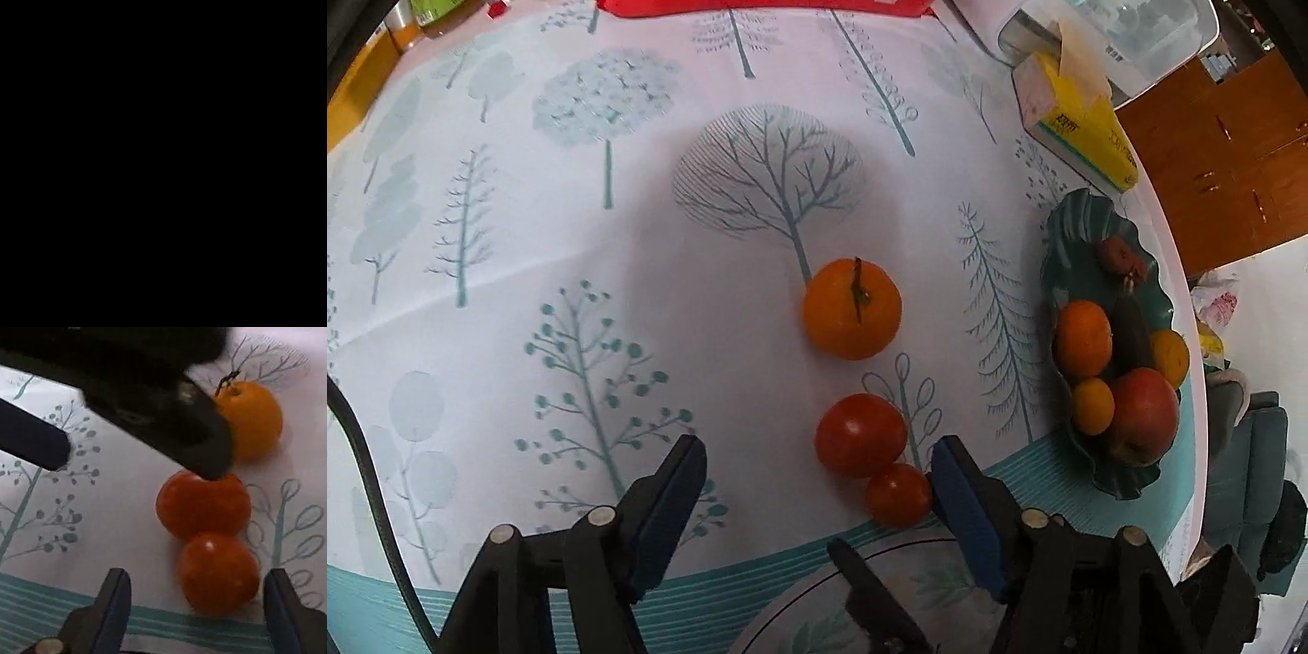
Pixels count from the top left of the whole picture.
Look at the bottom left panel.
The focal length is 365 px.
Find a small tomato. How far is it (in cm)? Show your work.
Position in the image: (219, 572)
Edges: (198, 535), (236, 611)
Size in the image = √((236 - 198)² + (611 - 535)²) = 85 px
Real size ≈ 2.9 cm
Distance from the camera = focal length × real size / size in the image = 365 × 2.9 / 85 = 12.5 cm
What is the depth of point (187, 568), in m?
0.118
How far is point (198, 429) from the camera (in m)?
0.083
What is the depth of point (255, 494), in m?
0.163
